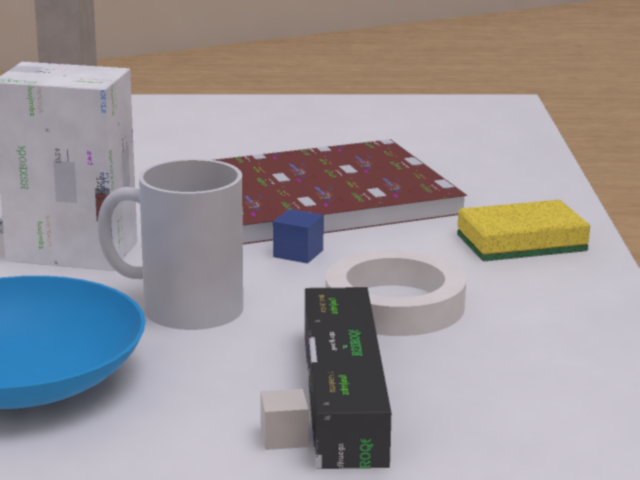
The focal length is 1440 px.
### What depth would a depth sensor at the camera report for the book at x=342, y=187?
130.7 cm.

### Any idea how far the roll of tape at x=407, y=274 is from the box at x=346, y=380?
24.4 cm.

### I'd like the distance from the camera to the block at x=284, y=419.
90.6 cm.

